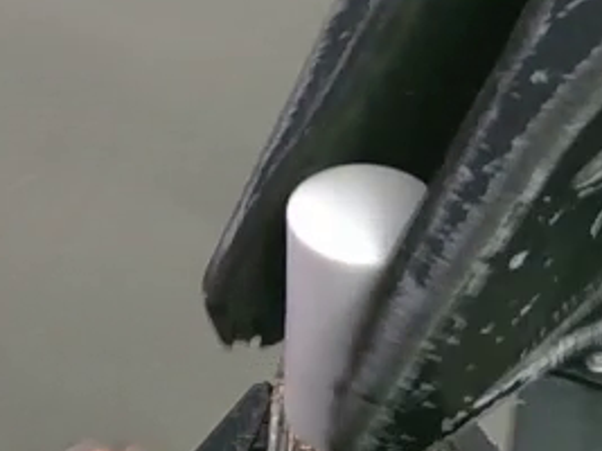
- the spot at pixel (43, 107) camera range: 55 centimetres.
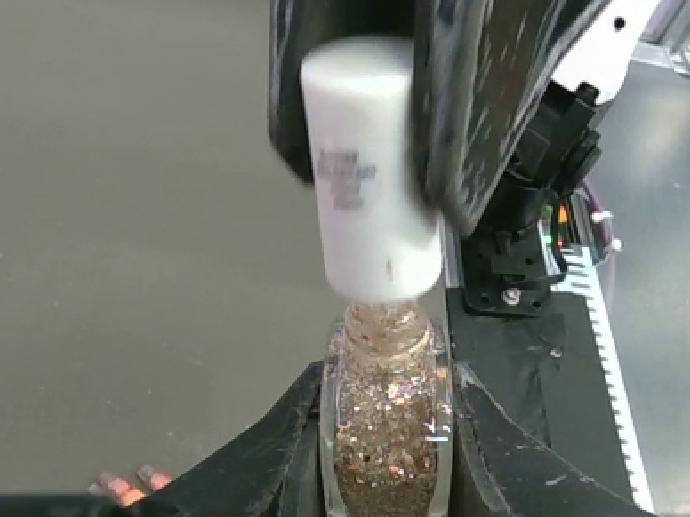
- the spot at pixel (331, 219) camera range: 9 centimetres.
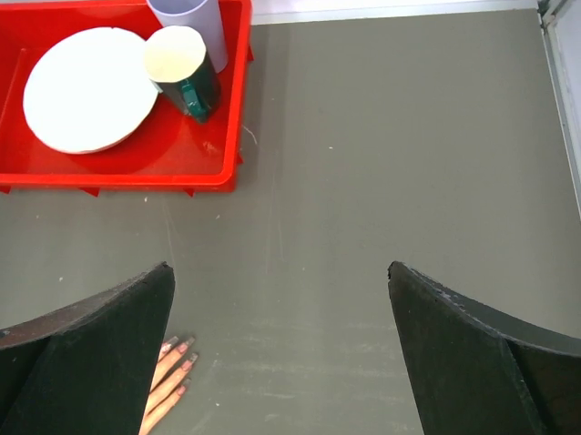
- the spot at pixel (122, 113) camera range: 52 centimetres.
